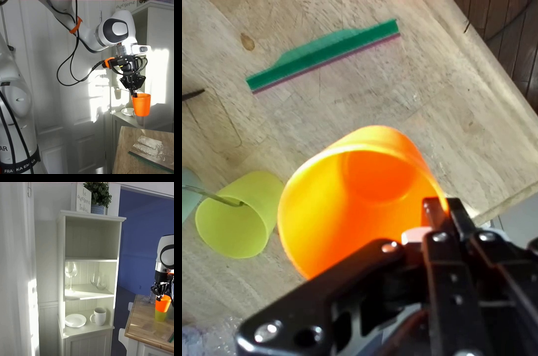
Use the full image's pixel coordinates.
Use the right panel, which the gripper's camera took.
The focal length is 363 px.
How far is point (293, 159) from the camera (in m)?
0.422
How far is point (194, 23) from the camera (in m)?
0.368
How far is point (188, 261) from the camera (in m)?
0.516
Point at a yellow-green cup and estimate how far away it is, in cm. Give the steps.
Location: (238, 215)
Edge pixels: (226, 186), (265, 247)
Size in the image = √((265 − 226)² + (247 − 186)²) = 72 px
True size ≈ 7.3 cm
Depth = focal length × true size / size in the image = 363 × 7.3 / 72 = 36.8 cm
